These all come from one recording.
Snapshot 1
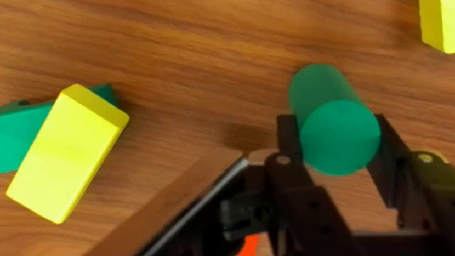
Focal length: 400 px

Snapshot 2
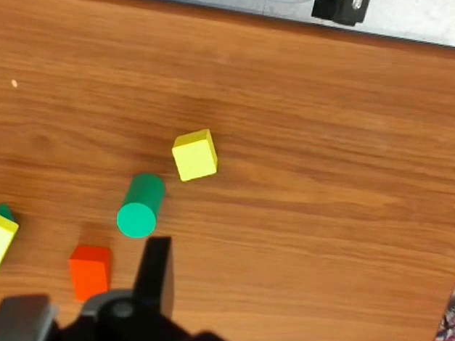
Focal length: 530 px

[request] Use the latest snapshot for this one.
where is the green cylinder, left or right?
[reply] Left
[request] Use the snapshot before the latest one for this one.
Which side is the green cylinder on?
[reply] Right
